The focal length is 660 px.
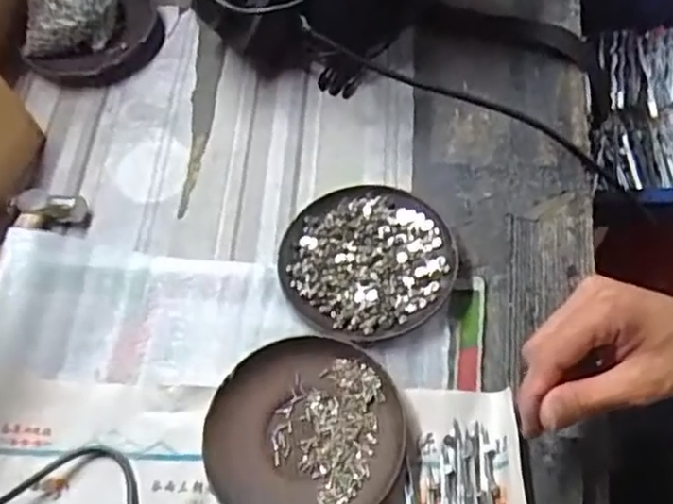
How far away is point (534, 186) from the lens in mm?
466

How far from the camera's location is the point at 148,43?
21.92 inches

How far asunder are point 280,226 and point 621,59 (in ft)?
1.467

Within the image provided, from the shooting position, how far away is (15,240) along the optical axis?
17.15 inches

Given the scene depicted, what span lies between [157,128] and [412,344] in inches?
10.85

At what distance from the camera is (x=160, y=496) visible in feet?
1.298

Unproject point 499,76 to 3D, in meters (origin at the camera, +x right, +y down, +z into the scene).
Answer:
(0.132, -0.141, 0.526)

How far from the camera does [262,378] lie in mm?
411

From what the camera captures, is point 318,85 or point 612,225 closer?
point 318,85

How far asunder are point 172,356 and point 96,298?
0.070 meters

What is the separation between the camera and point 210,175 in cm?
50.4

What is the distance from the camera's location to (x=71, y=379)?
0.430 m

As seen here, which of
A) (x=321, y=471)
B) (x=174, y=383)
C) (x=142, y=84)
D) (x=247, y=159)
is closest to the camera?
(x=321, y=471)

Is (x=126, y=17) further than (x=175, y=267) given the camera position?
Yes

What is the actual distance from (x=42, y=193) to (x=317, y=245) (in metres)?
0.213

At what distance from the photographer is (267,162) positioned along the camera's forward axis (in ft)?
1.651

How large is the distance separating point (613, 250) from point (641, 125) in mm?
139

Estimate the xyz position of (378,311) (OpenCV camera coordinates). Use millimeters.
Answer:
(27, 38, 419)

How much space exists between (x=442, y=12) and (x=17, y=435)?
1.431 ft

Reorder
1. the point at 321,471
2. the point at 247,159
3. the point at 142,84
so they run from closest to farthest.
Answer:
the point at 321,471
the point at 247,159
the point at 142,84

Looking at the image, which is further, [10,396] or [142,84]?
[142,84]

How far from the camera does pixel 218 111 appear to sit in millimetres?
532

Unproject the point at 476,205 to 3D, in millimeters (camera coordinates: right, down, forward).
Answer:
(100, -33, 464)
